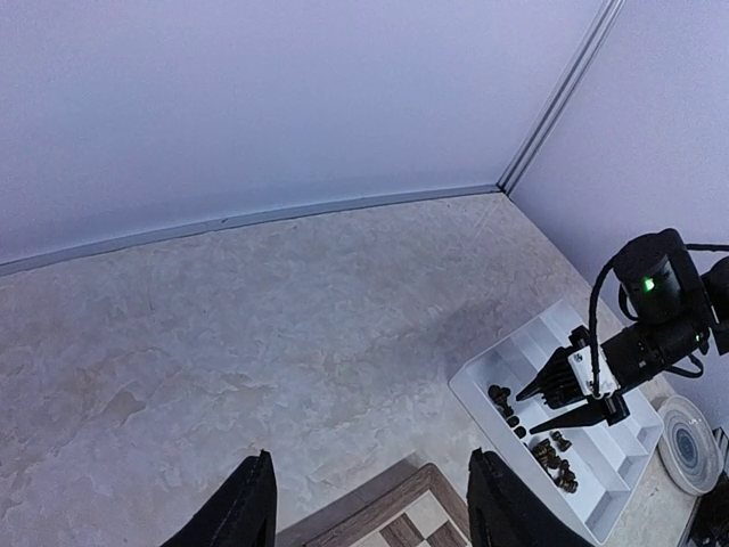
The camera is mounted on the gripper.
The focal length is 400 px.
The estimated distance from the surface at <582, 47> to the surface at <477, 45> is 31 centimetres.
Looking at the surface at <582, 47> and the surface at <289, 497>, the camera sits closer to the surface at <289, 497>.
Measured from the camera, the farther of the surface at <305, 531> and the surface at <589, 243> is the surface at <589, 243>.
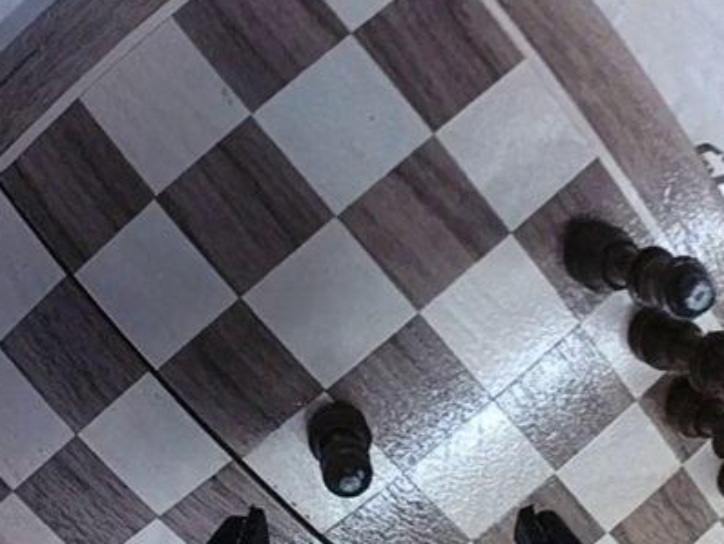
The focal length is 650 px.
The estimated distance from the surface at <369, 318> to the surface at <93, 424> is 8 centimetres.
